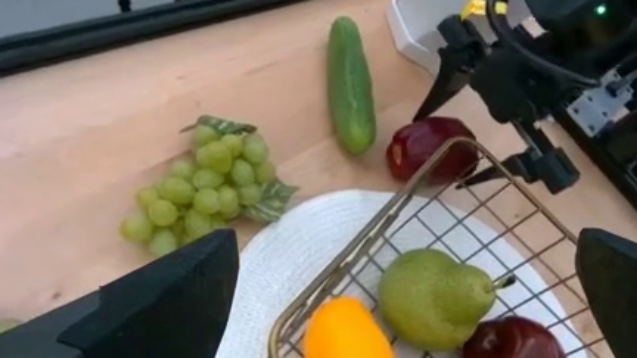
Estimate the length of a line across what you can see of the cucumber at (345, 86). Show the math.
True size ≈ 4.2 cm
Opposite edges: (327, 89), (370, 83)
Apparent size = √((370 - 327)² + (89 - 83)²) = 43 px
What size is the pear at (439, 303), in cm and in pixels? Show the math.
True size ≈ 7.7 cm
Opposite edges: (383, 275), (478, 323)
Apparent size = √((478 - 383)² + (323 - 275)²) = 106 px
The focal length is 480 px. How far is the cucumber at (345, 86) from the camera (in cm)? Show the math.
Depth = focal length · true size / apparent size = 480 · 4.2 / 43 = 46.9 cm
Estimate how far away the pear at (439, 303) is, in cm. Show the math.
Depth = focal length · true size / apparent size = 480 · 7.7 / 106 = 34.9 cm
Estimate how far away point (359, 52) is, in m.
0.491
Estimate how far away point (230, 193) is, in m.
0.337
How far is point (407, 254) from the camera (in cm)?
37.2
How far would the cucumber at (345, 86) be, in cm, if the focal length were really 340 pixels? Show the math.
Depth = focal length · true size / apparent size = 340 · 4.2 / 43 = 33.2 cm
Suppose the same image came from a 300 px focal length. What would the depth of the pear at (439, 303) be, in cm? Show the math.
Depth = focal length · true size / apparent size = 300 · 7.7 / 106 = 21.8 cm
